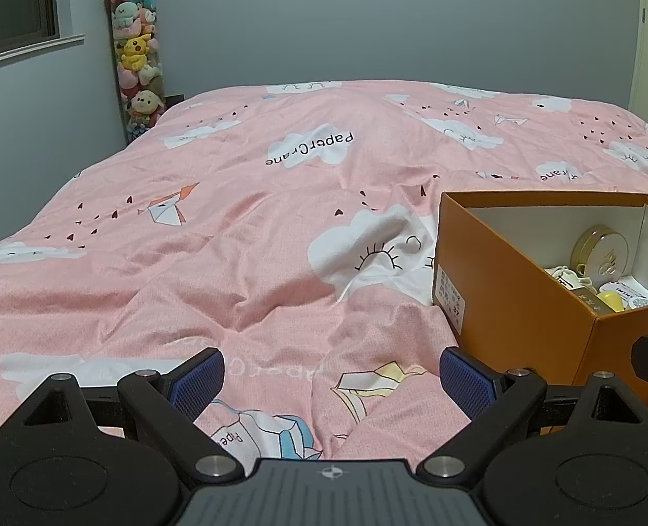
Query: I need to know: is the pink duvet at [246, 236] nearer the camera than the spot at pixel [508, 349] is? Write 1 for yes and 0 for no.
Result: 0
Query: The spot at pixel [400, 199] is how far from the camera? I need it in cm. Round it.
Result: Roughly 50 cm.
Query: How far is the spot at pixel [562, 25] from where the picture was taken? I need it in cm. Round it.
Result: Roughly 174 cm.
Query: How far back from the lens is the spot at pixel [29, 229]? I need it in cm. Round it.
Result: Roughly 51 cm.
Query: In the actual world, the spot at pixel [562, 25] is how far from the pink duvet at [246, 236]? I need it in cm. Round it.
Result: Roughly 248 cm.
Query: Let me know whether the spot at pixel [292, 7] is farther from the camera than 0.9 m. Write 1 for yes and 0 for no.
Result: 1
